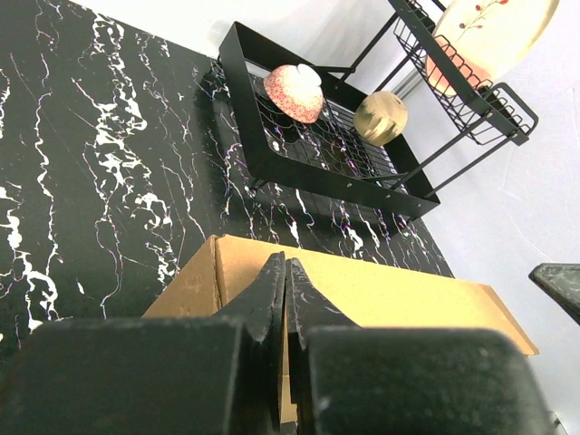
1. What's the camera's distance to the spot at pixel (313, 91) in inches?
Depth: 23.4 inches.
2. Is the camera more than 11 inches away from the spot at pixel (325, 150)? Reply YES or NO.
YES
3. Is the spot at pixel (157, 198) or is the spot at pixel (492, 246) the farther one from the camera?
My answer is the spot at pixel (492, 246).
4. The spot at pixel (332, 270) and the spot at pixel (368, 193): which of them is farther from the lens?
The spot at pixel (368, 193).
5. How much is the distance from the spot at pixel (492, 246) to the spot at pixel (85, 64) in inches?
It's about 29.3 inches.
6. What depth would a depth sensor at the camera report for the spot at pixel (85, 64) in inches?
I'd say 16.4 inches.
7. What is the true 3D distance from the spot at pixel (368, 193) to the spot at pixel (157, 198) in inches?
Best guess: 12.7 inches.
